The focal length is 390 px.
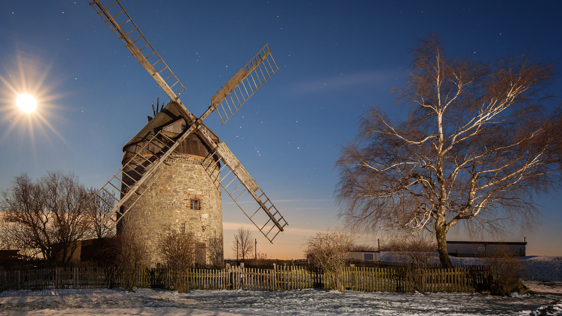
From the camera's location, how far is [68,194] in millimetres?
27247

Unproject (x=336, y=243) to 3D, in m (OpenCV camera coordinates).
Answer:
(2.30, 3.58, 16.99)

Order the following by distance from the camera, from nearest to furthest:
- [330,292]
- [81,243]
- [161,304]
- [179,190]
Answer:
[161,304] → [330,292] → [179,190] → [81,243]

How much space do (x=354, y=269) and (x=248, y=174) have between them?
834 cm

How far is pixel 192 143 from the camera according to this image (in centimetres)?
2216

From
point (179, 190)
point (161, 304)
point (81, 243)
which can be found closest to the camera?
point (161, 304)

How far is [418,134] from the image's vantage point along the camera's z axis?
18491 mm

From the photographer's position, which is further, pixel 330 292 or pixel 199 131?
pixel 199 131

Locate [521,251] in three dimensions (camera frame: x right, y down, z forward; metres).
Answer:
(25.40, 9.91, 44.23)

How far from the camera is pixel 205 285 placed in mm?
17217

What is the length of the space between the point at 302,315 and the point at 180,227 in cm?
1153

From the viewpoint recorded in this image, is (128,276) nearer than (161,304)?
No

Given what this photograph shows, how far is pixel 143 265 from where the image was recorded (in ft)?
64.9

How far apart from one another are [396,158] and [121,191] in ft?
47.4

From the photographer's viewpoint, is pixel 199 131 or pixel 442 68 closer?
pixel 442 68

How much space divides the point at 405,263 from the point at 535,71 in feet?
33.0

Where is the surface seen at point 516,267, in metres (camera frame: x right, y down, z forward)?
(9.36, 4.35, 16.69)

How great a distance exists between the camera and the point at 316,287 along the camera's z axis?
17.3m

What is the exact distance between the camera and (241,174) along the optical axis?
74.5 ft

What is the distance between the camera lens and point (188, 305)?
501 inches

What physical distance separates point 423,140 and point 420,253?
16.3 feet

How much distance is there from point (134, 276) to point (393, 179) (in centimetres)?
1240

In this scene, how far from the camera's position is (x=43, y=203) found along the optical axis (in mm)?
25037
